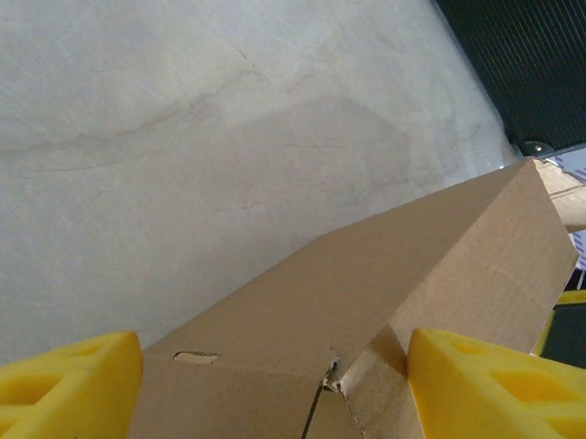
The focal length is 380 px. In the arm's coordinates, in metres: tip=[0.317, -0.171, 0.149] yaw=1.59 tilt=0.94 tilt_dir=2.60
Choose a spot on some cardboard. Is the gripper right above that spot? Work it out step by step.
Cardboard: at (296, 357)
Spot straight below the gripper: (122, 338)
Error right in the picture ≈ 0.008 m
Error up in the picture ≈ -0.002 m
Picture right, in the arm's axes = (cos(yaw), sin(yaw)) = (cos(1.59), sin(1.59)) = (-0.019, 1.000)
Picture up, in the arm's axes = (-sin(yaw), cos(yaw)) = (-1.000, -0.019)
Move = error right × picture right + error up × picture up = 0.008 × (-0.019, 1.000) + (-0.002) × (-1.000, -0.019) = (0.002, 0.008) m
Goal = tip + move = (0.317, -0.171) + (0.002, 0.008) = (0.319, -0.163) m
Length of the move = √(0.002² + 0.008²) = 0.008 m
Lined up (within 0.02 m)? 0.008 < 0.02, so yes
